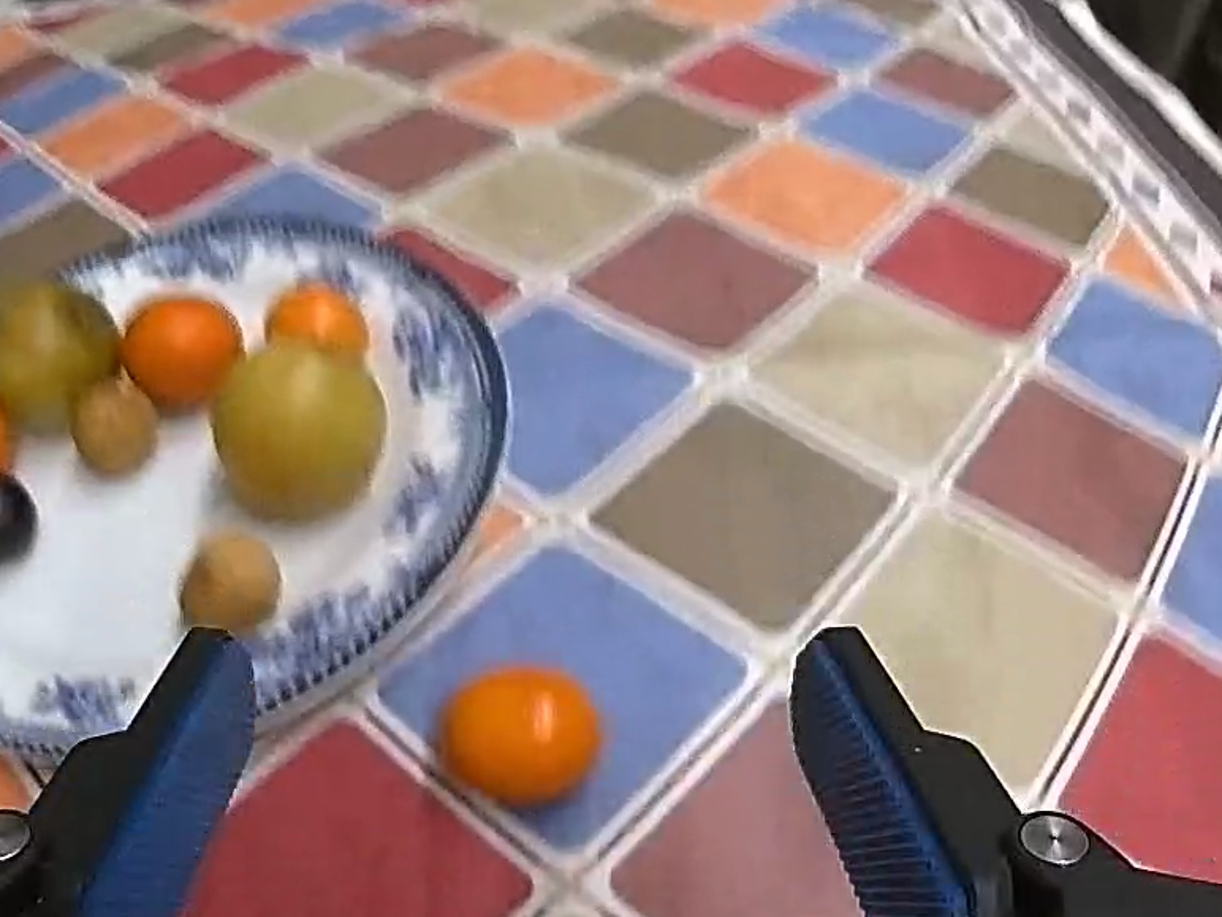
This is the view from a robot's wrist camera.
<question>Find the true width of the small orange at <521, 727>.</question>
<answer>I'd say 3.4 centimetres.</answer>
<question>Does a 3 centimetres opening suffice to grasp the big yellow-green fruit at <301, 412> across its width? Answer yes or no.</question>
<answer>no</answer>
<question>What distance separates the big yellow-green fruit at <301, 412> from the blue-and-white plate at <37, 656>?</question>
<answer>Estimated: 10.1 centimetres.</answer>
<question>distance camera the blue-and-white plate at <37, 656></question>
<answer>I'd say 23.4 centimetres.</answer>
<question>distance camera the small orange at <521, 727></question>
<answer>The small orange at <521, 727> sits about 19.8 centimetres away.</answer>
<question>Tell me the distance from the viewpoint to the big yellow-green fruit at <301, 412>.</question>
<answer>I'd estimate 25.0 centimetres.</answer>
